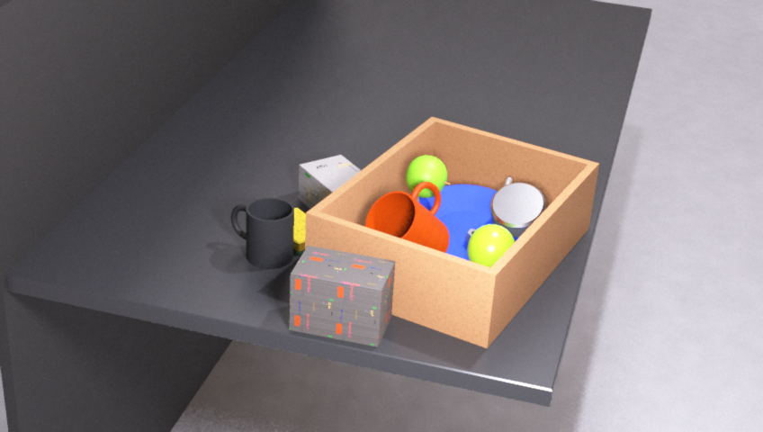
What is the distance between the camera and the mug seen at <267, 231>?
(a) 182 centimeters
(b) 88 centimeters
a
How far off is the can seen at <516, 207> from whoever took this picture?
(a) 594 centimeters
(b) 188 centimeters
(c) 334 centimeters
b
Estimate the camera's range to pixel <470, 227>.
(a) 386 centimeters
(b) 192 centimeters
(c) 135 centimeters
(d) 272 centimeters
b
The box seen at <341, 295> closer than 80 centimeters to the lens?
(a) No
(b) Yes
a
